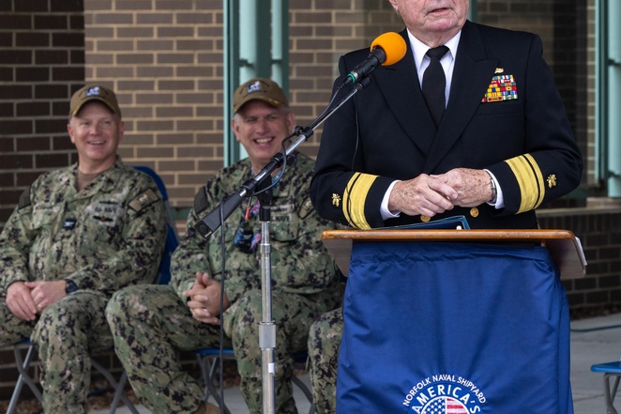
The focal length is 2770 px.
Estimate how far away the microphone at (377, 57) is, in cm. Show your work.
Edge pixels: (341, 84), (407, 44)
Real size across the line of sight ~ 18.7 cm
Size in the image = sqrt((407 - 341)**2 + (84 - 44)**2) = 77 px
Depth = focal length * real size / size in the image = 2770 * 18.7 / 77 = 672.7 cm
